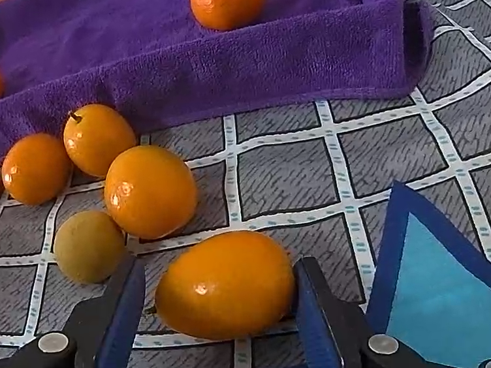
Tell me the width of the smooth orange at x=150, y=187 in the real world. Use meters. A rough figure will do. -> 0.03 m
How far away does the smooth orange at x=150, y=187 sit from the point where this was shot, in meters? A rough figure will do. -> 0.13 m
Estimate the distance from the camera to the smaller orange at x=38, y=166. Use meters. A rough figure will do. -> 0.17 m
